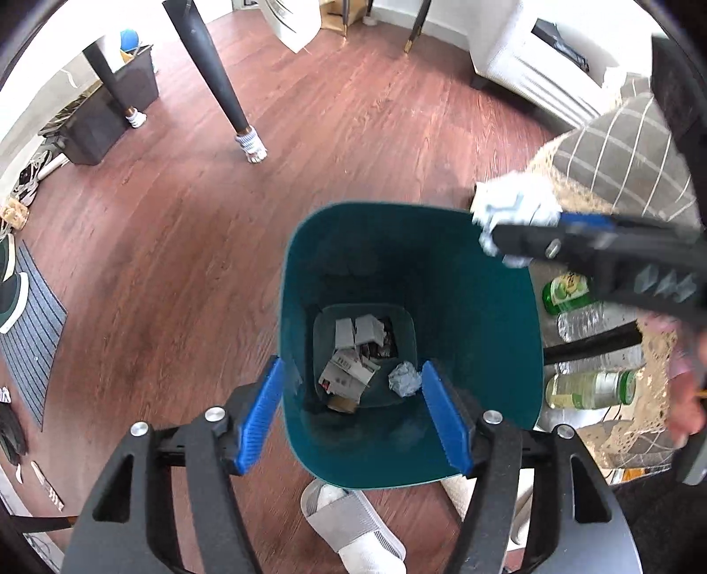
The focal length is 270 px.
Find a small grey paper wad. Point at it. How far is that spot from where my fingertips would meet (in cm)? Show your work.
Where the fingertips would meet: pixel (350, 363), depth ≈ 13.1 cm
Small grey paper wad: pixel (404, 378), depth ≈ 42.7 cm
Ahead = object depth − fingertip depth = 42.7 − 13.1 = 29.6 cm
Right of the fingertips ≈ 8.8 cm
Down from the fingertips ≈ 10.7 cm
Distance = √(ahead² + right² + down²) = √(29.6² + 8.8² + 10.7²) = 32.7 cm
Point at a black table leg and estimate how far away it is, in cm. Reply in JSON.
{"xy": [229, 88], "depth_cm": 34.3}
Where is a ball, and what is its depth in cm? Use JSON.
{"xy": [515, 210], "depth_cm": 12.1}
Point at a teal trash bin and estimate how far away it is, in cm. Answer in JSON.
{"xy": [486, 345], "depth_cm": 28.8}
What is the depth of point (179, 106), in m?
0.59
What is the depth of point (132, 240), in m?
0.46
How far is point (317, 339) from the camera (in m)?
0.45
